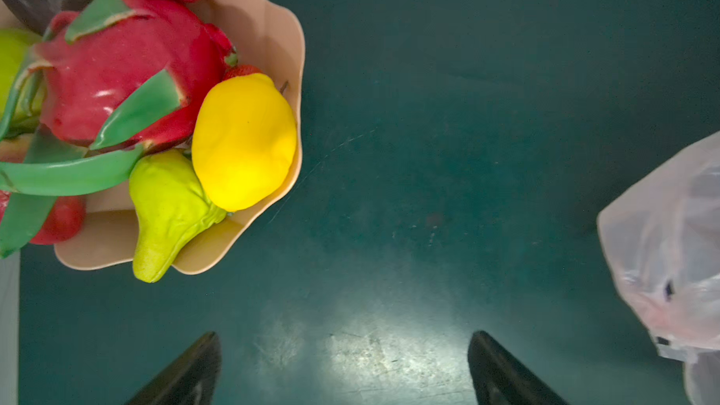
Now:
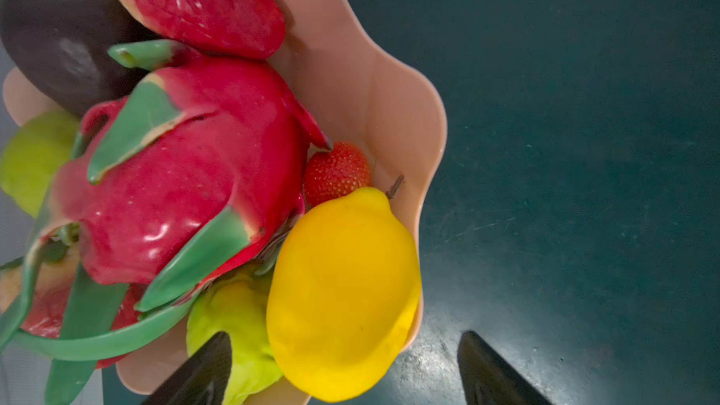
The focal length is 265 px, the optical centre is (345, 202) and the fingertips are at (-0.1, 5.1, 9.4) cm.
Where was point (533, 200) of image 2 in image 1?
[383, 116]
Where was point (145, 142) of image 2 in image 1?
[106, 23]
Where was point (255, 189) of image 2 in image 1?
[184, 70]
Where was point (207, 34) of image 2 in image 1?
out of view
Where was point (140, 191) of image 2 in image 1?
[102, 54]
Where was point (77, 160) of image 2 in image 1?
[49, 41]
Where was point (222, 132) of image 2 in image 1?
[160, 29]
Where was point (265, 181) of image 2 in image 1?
[191, 70]
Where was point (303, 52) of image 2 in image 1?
[219, 8]
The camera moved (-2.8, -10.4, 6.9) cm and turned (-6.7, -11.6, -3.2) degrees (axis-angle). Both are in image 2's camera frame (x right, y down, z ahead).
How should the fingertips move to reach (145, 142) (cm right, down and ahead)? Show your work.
In image 1: (106, 23)
Lens distortion: small, but non-square pixels can throw off triangulation
Estimated depth ≈ 10.0 cm
Right of the camera ≈ -7.6 cm
Down from the camera ≈ -2.1 cm
Offset = (right, down, depth) - fingertips = (-7.6, -2.1, 10.0) - (-0.1, 5.1, 9.4) = (-7.5, -7.2, 0.6) cm
Would the fingertips close on that exact spot? no
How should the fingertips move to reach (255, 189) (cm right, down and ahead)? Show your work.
In image 1: (184, 70)
Lens distortion: small, but non-square pixels can throw off triangulation
Estimated depth ≈ 11.6 cm
Right of the camera = (x - centre x) · depth / focal length = (255 - 345) · 11.6 / 265 = -3.9 cm
Down from the camera = (y - centre y) · depth / focal length = (189 - 202) · 11.6 / 265 = -0.6 cm
Offset = (right, down, depth) - fingertips = (-3.9, -0.6, 11.6) - (-0.1, 5.1, 9.4) = (-3.8, -5.7, 2.2) cm
Would the fingertips close on that exact spot? no
